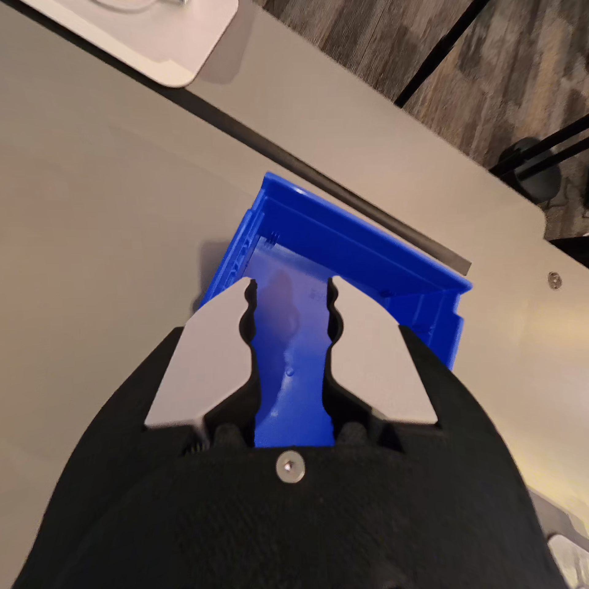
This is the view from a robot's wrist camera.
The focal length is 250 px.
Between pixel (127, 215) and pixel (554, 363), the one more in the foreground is pixel (127, 215).
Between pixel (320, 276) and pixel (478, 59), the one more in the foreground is pixel (320, 276).
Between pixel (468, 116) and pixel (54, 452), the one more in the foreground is pixel (54, 452).
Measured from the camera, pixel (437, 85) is 1.355 metres away.
